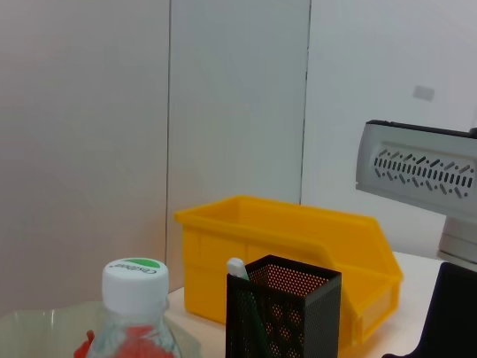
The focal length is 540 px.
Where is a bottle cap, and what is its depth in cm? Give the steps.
Pixel: (135, 282)
Edge pixels: (103, 287), (168, 287)
Apparent size = 168 − 103 = 65 px
Physical size ≈ 3.0 cm
Depth = focal length × physical size ÷ apparent size = 540 × 3.0 ÷ 65 = 24.9 cm
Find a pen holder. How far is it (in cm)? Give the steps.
Pixel: (283, 313)
Edge pixels: (226, 306), (339, 306)
Apparent size = 339 − 226 = 113 px
Physical size ≈ 9.4 cm
Depth = focal length × physical size ÷ apparent size = 540 × 9.4 ÷ 113 = 44.9 cm
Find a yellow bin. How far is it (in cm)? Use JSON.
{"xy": [250, 229], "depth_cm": 55.2}
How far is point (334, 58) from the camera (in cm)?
95.5
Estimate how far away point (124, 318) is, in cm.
24.3
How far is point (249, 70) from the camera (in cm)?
80.8
